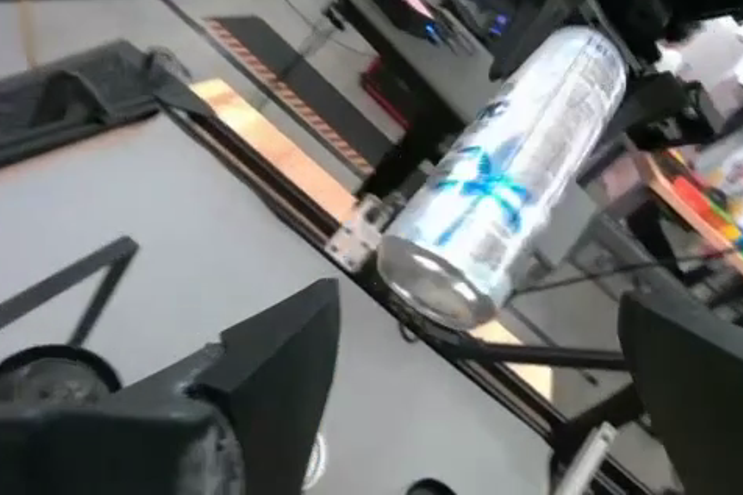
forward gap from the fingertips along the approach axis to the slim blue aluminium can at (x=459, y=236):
6.7 centimeters
